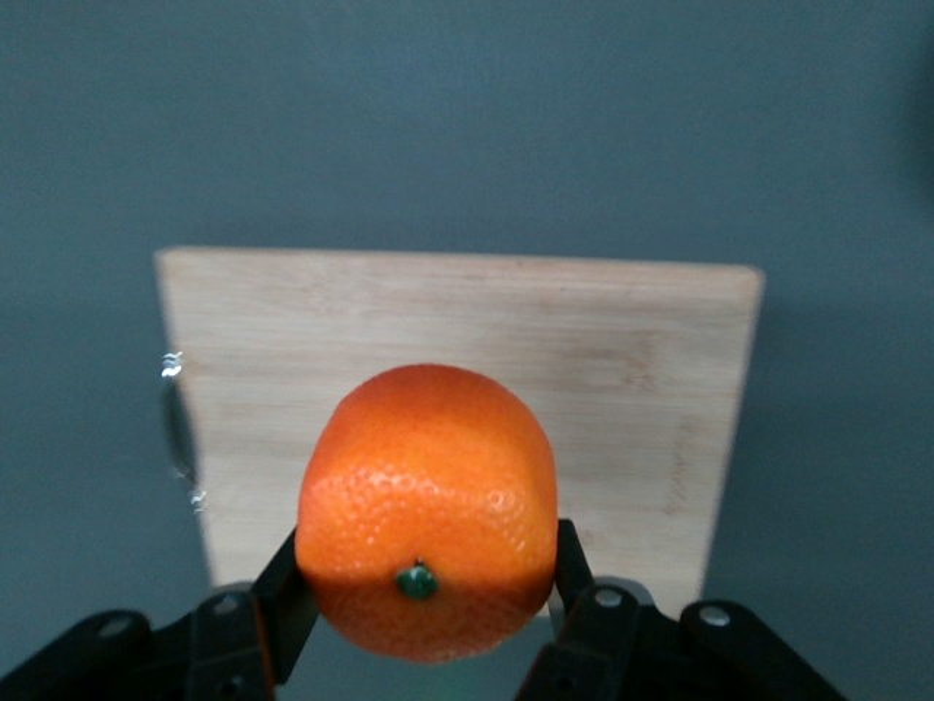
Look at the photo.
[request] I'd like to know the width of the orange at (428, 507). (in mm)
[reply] About 61 mm
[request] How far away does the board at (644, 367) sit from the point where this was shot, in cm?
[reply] About 31.7 cm
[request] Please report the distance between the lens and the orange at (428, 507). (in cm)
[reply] About 12.2 cm
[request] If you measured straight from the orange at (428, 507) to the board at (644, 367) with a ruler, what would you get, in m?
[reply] About 0.223 m
